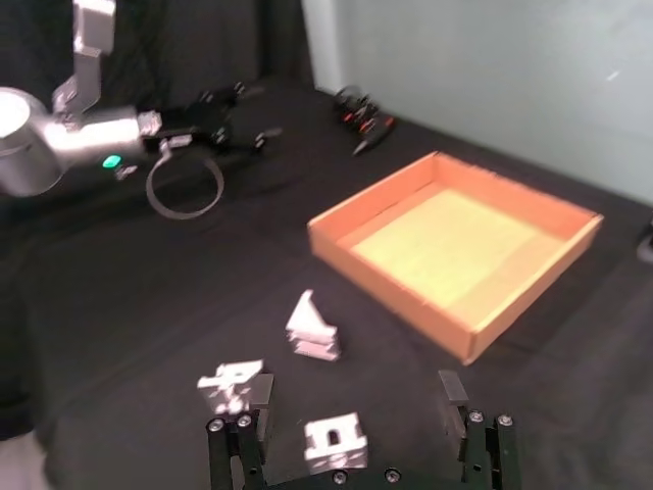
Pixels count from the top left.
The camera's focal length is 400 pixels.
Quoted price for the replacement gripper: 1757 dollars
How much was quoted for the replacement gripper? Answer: 1757 dollars
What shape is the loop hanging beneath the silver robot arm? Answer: A round ring
Could you tell me whether the item seen at [455, 239] would fit into a gap 11 centimetres wide? Answer yes or no. Answer: No.
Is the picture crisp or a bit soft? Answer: It looks a bit soft and grainy rather than crisp.
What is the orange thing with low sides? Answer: An open box or tray
